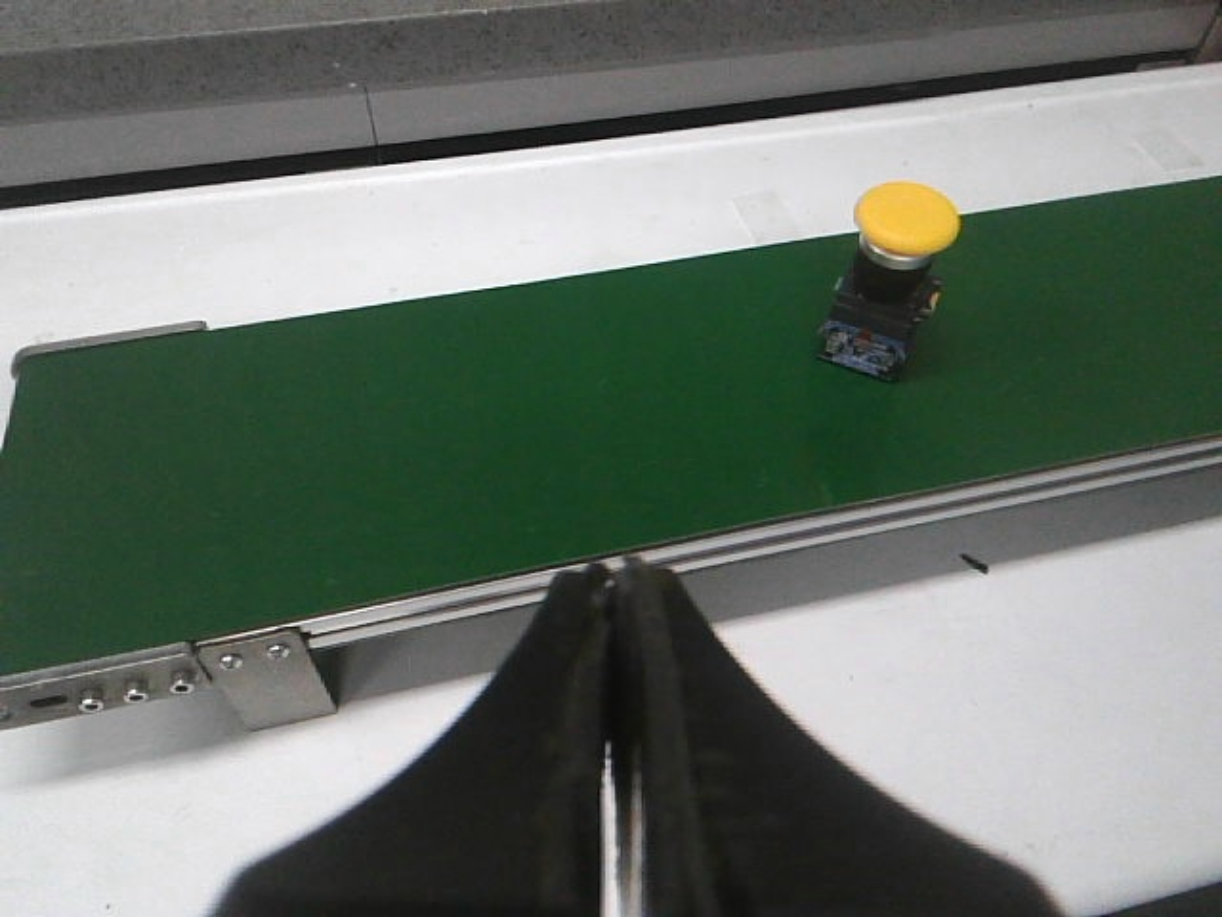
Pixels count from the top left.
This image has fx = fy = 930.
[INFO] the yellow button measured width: 3.6 cm
